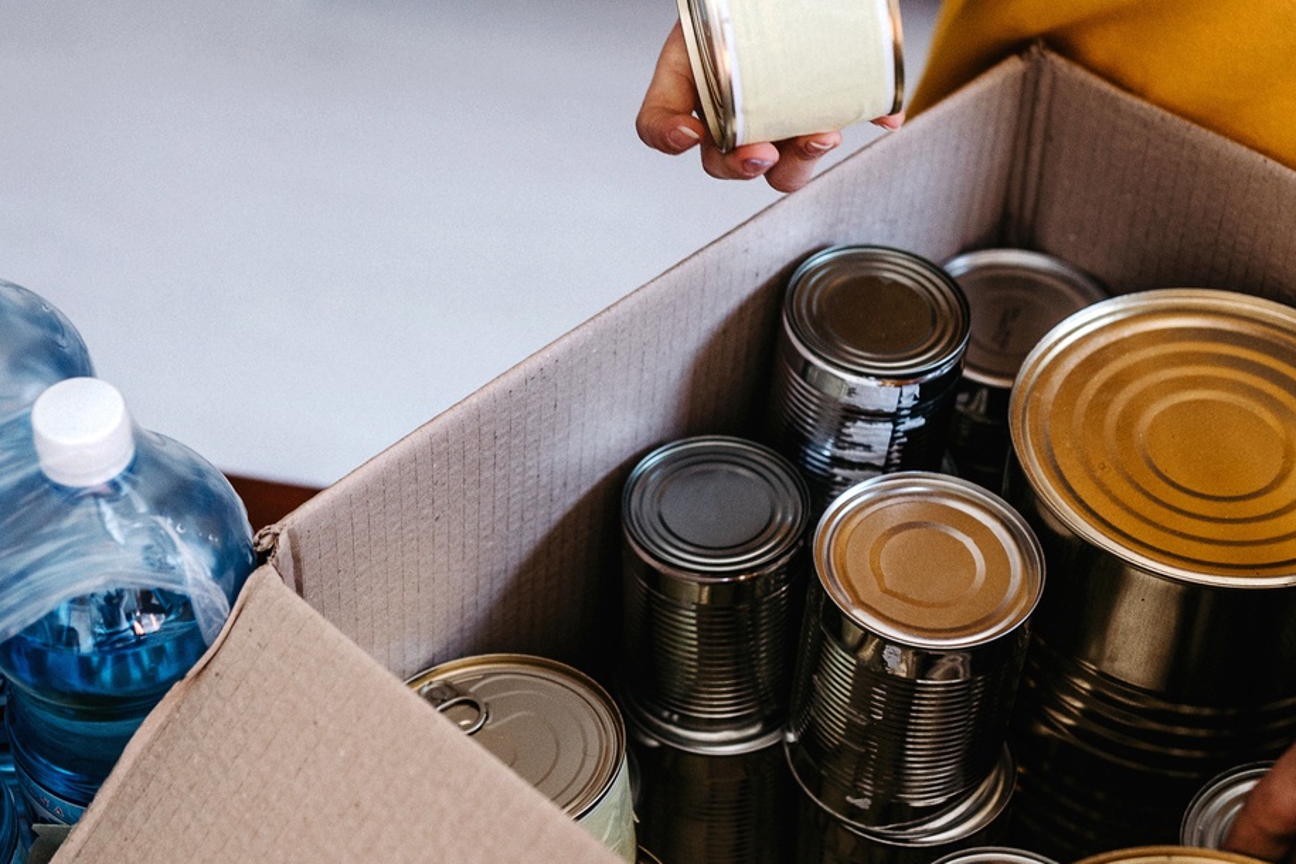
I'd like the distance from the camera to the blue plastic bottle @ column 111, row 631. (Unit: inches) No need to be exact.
30in
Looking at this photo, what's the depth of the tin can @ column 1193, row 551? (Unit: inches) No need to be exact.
33in
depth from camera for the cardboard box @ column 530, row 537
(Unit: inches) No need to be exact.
36in
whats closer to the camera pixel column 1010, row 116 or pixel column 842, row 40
pixel column 842, row 40
